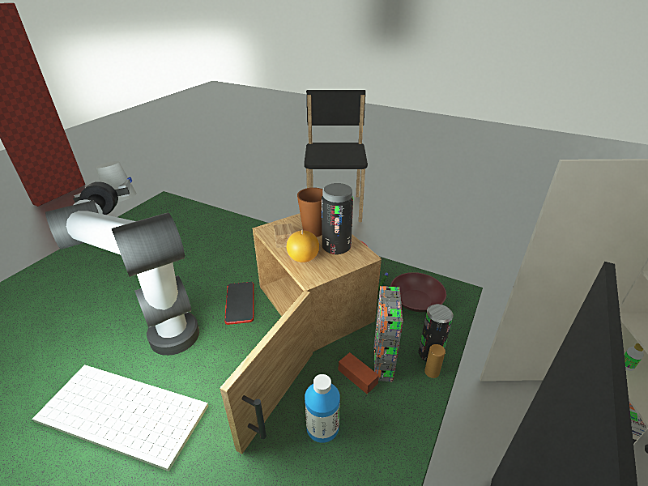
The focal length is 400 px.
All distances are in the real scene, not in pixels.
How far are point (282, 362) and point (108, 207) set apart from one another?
24.35 inches

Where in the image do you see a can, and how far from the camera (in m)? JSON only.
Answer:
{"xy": [435, 328], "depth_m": 0.808}

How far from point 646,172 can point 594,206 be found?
0.167 m

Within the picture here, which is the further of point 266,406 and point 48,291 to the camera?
point 48,291

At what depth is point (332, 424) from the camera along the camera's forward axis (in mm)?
704

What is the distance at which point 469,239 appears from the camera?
2.796 m

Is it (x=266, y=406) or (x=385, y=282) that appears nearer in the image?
(x=266, y=406)

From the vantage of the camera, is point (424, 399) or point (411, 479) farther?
point (424, 399)

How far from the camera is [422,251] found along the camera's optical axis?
2.682 m

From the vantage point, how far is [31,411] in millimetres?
782

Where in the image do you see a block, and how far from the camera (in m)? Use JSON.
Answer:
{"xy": [358, 373], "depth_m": 0.819}

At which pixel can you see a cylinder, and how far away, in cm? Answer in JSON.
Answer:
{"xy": [434, 360], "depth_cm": 81.0}

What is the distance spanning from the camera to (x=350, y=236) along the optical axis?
0.865m

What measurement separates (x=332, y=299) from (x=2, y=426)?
0.675 m

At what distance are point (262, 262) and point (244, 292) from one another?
0.326 ft

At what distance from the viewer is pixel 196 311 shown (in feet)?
3.291

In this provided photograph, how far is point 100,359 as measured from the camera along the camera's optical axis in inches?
34.81

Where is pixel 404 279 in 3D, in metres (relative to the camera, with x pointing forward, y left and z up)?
(1.062, -0.215, -0.098)

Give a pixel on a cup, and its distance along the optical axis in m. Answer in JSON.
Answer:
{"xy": [311, 210], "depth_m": 0.881}

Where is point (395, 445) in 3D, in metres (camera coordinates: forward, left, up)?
(0.725, -0.131, -0.370)

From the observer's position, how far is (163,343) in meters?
0.875
